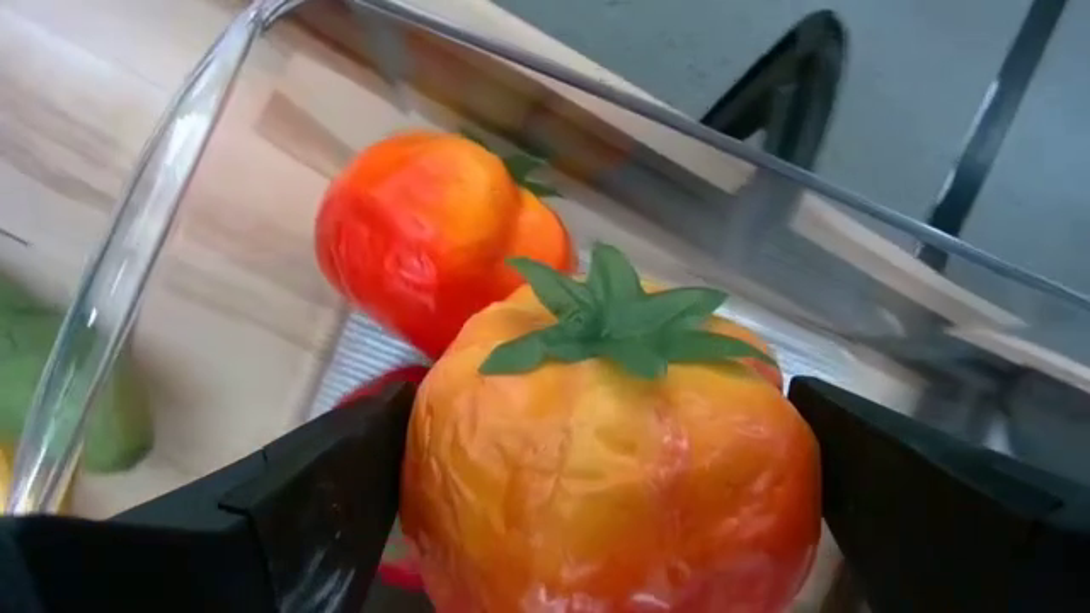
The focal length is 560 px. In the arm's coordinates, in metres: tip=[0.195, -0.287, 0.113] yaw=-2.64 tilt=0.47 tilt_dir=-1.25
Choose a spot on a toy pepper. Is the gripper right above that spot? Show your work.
Toy pepper: at (608, 446)
Going straight down, the gripper lands at: (605, 404)
Gap right in the picture ≈ -0.006 m
Gap up in the picture ≈ -0.004 m
Picture right, in the arm's axes = (cos(yaw), sin(yaw)) = (cos(-2.64), sin(-2.64)) = (-0.877, -0.481)
Picture up, in the arm's axes = (-sin(yaw), cos(yaw)) = (0.481, -0.877)
Move = gap right · picture right + gap up · picture up = -0.006 · (-0.877, -0.481) + (-0.004) · (0.481, -0.877) = (0.003, 0.006) m
Goal = tip + move = (0.195, -0.287) + (0.003, 0.006) = (0.198, -0.281) m
Distance to move = √(0.003² + 0.006²) = 0.007 m
Lined up (within 0.02 m)? 0.007 < 0.02, so yes
